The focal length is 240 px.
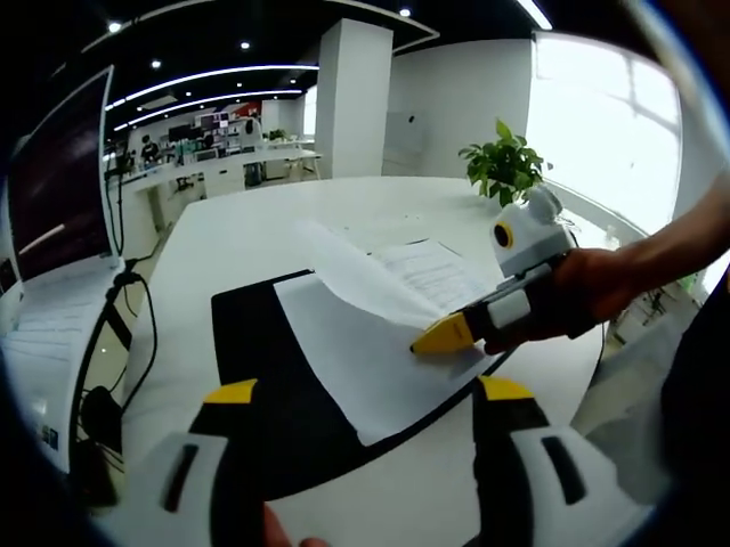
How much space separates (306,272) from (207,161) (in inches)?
120.06

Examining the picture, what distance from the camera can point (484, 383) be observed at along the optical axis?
96 mm

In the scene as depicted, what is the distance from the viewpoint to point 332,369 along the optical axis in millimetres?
256

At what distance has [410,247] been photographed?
0.50 meters

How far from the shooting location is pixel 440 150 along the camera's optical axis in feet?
9.04

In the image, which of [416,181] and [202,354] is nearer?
[202,354]

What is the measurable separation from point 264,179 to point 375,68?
10.115ft

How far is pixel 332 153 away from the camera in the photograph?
2.58m

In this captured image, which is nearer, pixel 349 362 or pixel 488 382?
pixel 488 382

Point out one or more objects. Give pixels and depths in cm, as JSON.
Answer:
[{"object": "potted plant", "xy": [502, 165], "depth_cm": 76.5}]

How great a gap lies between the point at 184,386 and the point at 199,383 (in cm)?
2.3

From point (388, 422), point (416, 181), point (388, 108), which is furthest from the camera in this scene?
point (388, 108)

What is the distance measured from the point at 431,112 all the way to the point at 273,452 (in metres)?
3.53

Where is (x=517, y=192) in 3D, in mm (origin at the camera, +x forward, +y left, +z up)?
(781, -591, 324)

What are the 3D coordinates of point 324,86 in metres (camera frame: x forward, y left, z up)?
(2.300, 0.544, 2.350)

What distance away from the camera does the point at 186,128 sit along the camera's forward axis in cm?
336.6

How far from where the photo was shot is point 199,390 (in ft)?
0.67

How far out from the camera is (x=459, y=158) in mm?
2575
